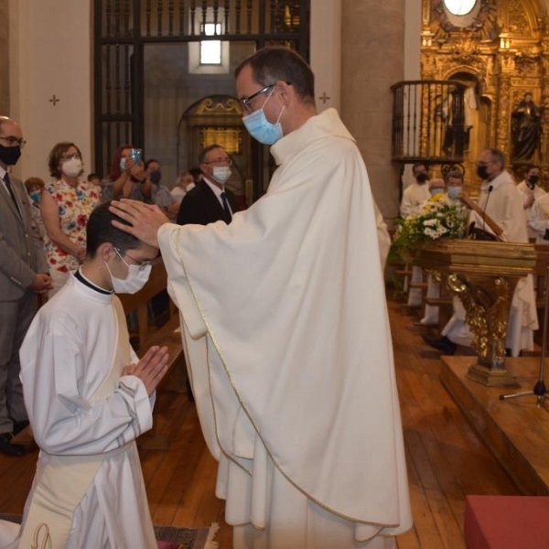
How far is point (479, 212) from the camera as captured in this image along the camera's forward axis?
5.53 meters

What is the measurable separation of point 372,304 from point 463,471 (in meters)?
2.29

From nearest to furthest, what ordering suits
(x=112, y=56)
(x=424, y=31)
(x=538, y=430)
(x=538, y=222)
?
(x=538, y=430)
(x=538, y=222)
(x=112, y=56)
(x=424, y=31)

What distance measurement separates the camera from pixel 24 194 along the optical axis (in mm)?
4883

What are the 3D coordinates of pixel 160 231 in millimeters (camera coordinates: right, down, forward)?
(-385, -147, 2641)

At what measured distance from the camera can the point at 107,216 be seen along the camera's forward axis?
8.30ft

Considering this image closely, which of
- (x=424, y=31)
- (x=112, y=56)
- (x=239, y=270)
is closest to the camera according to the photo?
(x=239, y=270)

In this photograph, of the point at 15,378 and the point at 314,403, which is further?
the point at 15,378

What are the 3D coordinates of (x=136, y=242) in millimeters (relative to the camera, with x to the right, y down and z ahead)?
(-454, -107, 2574)

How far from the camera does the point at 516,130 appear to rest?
1786 cm

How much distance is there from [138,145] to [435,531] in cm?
852

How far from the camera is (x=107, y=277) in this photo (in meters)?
2.48

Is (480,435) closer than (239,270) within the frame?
No

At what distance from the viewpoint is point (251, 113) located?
2.86m

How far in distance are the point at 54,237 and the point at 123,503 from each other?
341cm

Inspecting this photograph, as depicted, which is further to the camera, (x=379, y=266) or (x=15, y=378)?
(x=15, y=378)

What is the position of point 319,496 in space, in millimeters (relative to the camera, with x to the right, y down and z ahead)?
(152, 744, 2619)

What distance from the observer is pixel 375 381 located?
2641 millimetres

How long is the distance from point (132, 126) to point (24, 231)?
6.79 meters

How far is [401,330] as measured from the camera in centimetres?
901

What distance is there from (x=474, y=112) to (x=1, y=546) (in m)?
15.2

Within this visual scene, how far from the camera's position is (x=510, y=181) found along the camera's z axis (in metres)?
7.15

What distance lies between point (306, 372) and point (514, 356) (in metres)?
4.92
